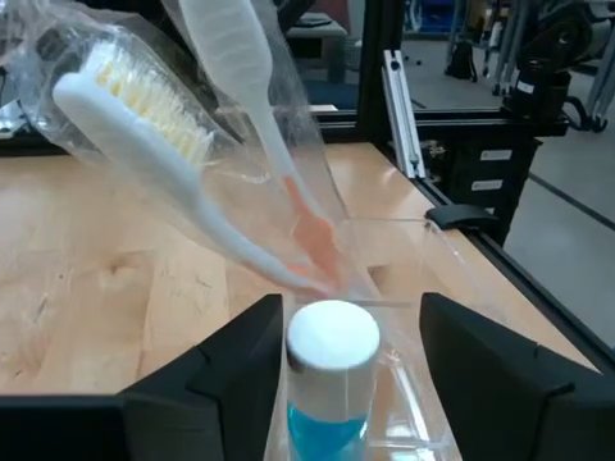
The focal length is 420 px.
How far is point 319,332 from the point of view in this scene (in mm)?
95

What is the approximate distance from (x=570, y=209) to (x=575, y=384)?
8.486 ft

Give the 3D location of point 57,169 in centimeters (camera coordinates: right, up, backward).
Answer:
(-25.4, 6.2, -42.0)

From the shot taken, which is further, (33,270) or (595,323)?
(595,323)

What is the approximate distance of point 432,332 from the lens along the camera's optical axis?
96 mm

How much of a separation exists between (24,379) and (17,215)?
0.625 feet

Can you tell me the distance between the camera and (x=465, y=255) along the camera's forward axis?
0.307 metres

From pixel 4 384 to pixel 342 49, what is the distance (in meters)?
1.024

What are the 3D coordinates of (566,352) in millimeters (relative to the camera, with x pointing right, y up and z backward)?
(142, -67, -223)

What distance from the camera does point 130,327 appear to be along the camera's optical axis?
9.11 inches

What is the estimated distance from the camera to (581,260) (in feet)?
5.924

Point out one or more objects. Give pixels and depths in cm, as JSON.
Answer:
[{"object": "small blue white-capped tube", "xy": [331, 383], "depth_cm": 9.0}]

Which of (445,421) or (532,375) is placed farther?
(445,421)

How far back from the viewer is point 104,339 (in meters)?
0.222

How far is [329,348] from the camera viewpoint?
0.300ft

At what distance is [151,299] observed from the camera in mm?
253

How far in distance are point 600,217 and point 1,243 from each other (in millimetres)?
2556

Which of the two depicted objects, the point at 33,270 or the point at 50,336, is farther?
the point at 33,270
